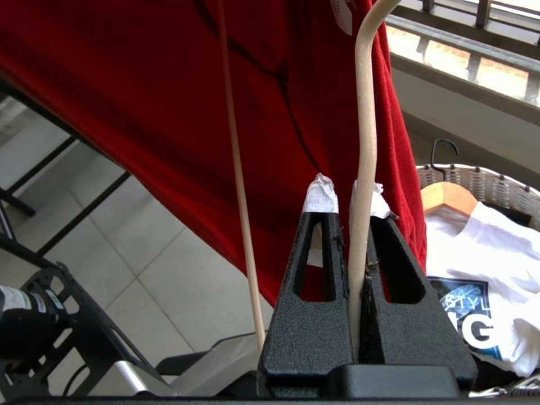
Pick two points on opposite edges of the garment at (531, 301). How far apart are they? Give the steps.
True size ≈ 18.9 cm
Endpoints: (531, 229), (531, 373)
Size in pixels = 373 - 229 = 144 px
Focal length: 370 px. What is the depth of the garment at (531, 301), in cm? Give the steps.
Distance from the camera = focal length · true size / size in pixels = 370 · 18.9 / 144 = 48.6 cm
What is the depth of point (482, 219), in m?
0.547
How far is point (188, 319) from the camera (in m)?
0.993
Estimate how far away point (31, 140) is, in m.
1.295
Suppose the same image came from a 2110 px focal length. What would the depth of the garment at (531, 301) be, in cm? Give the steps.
Distance from the camera = focal length · true size / size in pixels = 2110 · 18.9 / 144 = 276.9 cm
